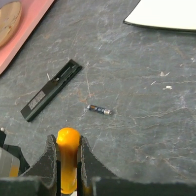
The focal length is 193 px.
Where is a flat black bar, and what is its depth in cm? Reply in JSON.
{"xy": [51, 90], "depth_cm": 37.2}
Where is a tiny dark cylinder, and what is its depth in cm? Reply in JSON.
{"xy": [99, 110], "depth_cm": 29.8}
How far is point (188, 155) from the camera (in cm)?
21.6
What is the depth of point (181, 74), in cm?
26.1
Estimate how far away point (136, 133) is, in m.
0.259
